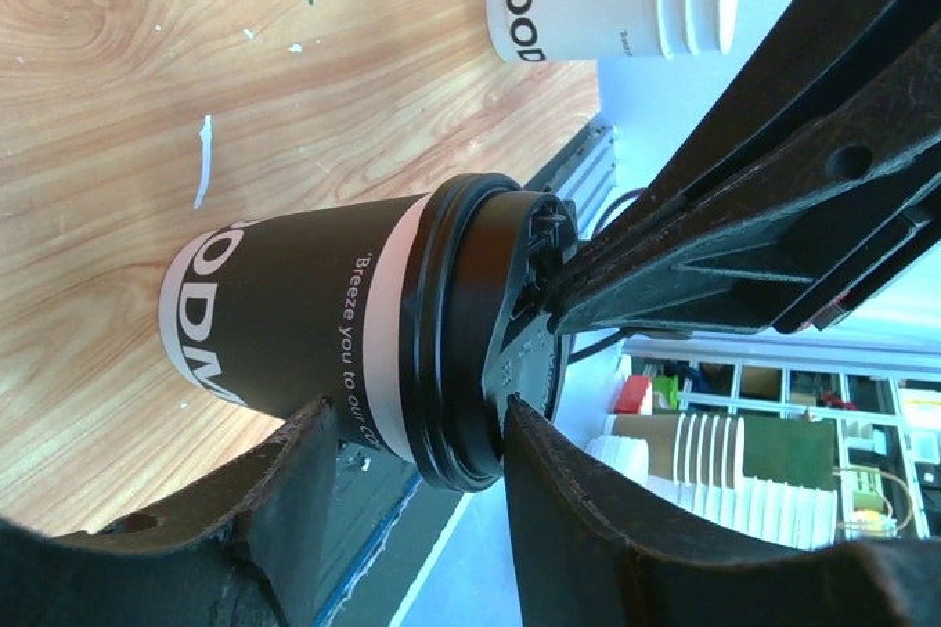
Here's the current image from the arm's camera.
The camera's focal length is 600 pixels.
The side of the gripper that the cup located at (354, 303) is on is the left.
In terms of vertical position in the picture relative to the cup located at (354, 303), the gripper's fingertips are further down.
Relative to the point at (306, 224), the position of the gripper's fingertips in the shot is lower.
